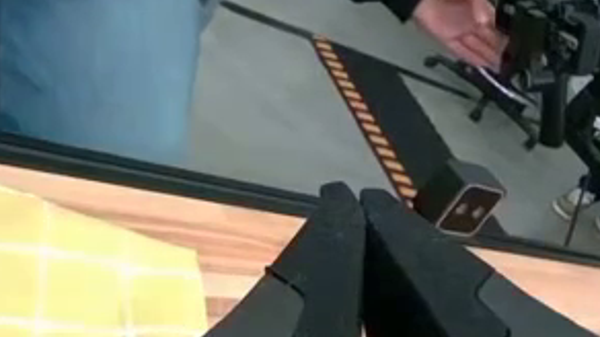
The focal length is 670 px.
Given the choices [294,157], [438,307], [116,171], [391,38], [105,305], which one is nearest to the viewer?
[438,307]

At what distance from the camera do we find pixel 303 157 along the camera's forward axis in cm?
200.0

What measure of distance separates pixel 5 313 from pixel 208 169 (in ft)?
4.81

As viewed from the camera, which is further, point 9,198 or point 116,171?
point 116,171

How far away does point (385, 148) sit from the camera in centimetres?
234.2

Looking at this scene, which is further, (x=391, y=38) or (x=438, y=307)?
(x=391, y=38)

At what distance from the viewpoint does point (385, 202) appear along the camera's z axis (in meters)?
0.10

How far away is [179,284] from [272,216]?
0.354 ft

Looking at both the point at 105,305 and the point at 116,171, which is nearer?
the point at 105,305

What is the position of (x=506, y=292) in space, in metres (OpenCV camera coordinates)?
(0.022, 0.013, 0.071)

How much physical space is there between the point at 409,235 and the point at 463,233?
409 millimetres

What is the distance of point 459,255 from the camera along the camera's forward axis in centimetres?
7.9

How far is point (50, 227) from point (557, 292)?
0.40 meters

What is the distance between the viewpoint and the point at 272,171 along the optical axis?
6.071 feet

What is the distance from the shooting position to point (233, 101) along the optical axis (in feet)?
6.57

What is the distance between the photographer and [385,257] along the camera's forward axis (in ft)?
0.27

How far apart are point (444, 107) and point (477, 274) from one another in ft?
9.86

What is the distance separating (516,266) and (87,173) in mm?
341

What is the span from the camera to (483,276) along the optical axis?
0.245 feet

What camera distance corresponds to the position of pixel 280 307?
0.224ft

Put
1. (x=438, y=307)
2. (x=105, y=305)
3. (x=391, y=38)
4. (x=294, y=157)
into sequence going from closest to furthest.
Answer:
(x=438, y=307) < (x=105, y=305) < (x=294, y=157) < (x=391, y=38)

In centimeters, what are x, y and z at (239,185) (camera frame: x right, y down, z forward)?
(-3.5, 0.9, 39.3)

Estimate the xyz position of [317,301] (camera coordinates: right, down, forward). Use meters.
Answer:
(0.002, 0.013, 0.070)
